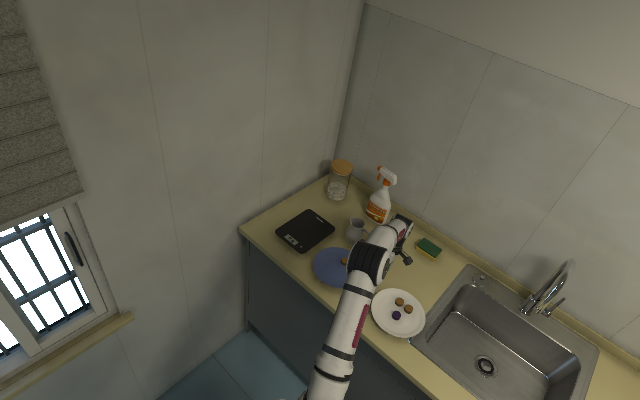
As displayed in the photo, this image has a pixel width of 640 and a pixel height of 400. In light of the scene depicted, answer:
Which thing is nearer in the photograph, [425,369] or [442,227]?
[425,369]

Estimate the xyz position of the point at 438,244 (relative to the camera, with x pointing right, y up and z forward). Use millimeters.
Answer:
(523, -196, 1687)

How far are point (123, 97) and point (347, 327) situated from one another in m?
0.786

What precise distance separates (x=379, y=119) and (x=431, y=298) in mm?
766

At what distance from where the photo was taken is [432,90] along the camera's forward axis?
4.679 ft

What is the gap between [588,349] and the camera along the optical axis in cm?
139.1

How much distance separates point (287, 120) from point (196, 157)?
1.352 ft

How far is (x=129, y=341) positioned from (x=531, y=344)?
1.556m

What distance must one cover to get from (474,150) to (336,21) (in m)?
0.695

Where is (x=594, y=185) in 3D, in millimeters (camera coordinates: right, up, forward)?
(862, 46, 1201)

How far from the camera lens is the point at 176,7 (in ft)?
3.041

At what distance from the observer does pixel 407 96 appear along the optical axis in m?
1.508

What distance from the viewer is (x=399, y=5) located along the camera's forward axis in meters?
1.372

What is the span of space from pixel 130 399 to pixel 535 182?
1908mm

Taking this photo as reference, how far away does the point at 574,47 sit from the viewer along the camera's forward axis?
3.558 ft

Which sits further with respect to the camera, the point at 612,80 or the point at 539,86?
the point at 539,86

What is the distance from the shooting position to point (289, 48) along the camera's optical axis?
4.235 feet

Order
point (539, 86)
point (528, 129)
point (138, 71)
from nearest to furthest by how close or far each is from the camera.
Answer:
1. point (138, 71)
2. point (539, 86)
3. point (528, 129)

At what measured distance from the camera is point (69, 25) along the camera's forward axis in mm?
781

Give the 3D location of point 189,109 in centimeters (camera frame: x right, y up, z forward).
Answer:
(-38.1, 26.4, 111.7)

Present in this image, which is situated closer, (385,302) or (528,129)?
(528,129)

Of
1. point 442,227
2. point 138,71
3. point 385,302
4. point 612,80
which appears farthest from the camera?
point 442,227

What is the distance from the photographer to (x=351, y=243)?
1.621m
